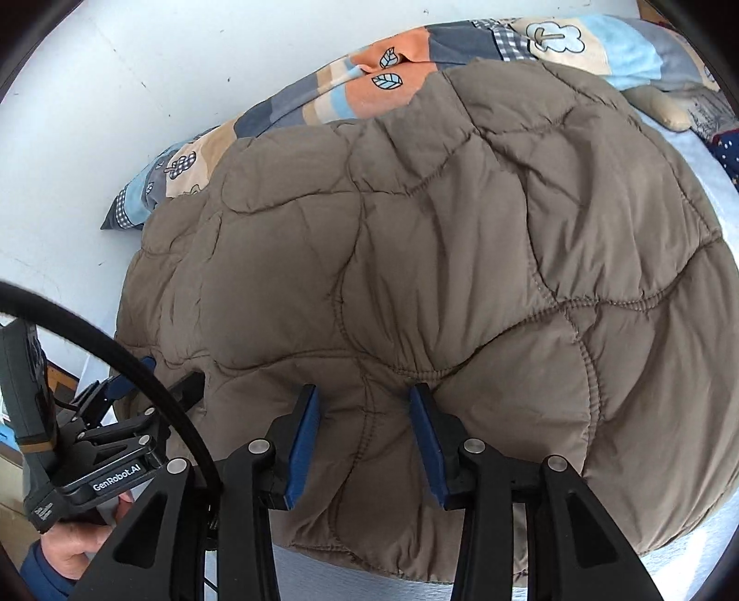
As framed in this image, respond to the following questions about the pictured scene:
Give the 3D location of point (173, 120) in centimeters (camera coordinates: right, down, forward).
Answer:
(-81.8, -84.0, 77.9)

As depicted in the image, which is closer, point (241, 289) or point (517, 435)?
point (517, 435)

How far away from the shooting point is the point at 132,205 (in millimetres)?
583

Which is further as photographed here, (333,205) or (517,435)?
(333,205)

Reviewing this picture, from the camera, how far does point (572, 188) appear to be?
88 millimetres

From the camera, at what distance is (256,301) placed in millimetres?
130

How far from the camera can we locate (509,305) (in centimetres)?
9.7

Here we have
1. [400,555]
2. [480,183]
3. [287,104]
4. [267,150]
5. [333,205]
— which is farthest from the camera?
[287,104]

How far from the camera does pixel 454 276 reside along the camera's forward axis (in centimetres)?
10.4

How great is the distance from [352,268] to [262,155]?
118 mm

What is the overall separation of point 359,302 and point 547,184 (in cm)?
10.0

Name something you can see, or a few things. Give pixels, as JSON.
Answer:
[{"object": "black cable", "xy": [116, 352]}]

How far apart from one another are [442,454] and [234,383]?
101 millimetres

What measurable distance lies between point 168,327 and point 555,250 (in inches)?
9.54

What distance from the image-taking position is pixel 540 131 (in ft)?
0.342

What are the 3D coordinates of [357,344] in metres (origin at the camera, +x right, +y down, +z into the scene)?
(-0.003, 0.011, 0.122)

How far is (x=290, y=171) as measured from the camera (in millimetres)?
151

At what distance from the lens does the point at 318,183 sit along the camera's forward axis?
143 millimetres
